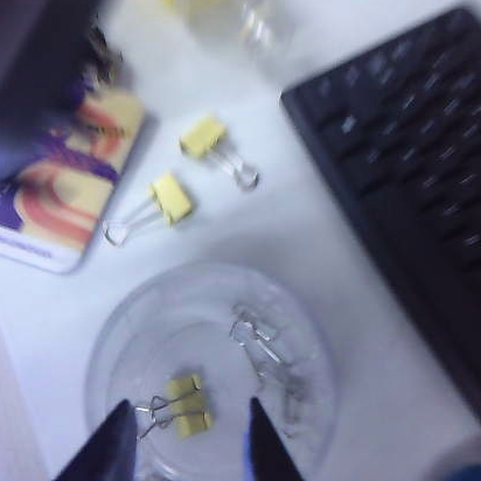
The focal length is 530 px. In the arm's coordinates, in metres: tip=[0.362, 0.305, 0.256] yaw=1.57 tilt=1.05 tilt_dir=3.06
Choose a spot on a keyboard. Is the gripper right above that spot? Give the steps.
Keyboard: at (473, 194)
Going straight down, the gripper lands at: (175, 454)
Error right in the picture ≈ 0.152 m
Error up in the picture ≈ 0.131 m
Picture right, in the arm's axes = (cos(yaw), sin(yaw)) = (cos(1.57), sin(1.57)) = (0.001, 1.000)
Picture up, in the arm's axes = (-sin(yaw), cos(yaw)) = (-1.000, 0.001)
Move = error right × picture right + error up × picture up = 0.152 × (0.001, 1.000) + 0.131 × (-1.000, 0.001) = (-0.131, 0.152) m
Goal = tip + move = (0.362, 0.305) + (-0.131, 0.152) = (0.231, 0.457) m
Length of the move = √((-0.131)² + 0.152²) = 0.201 m
Lined up (within 0.02 m)? 0.201 ≥ 0.02, so no
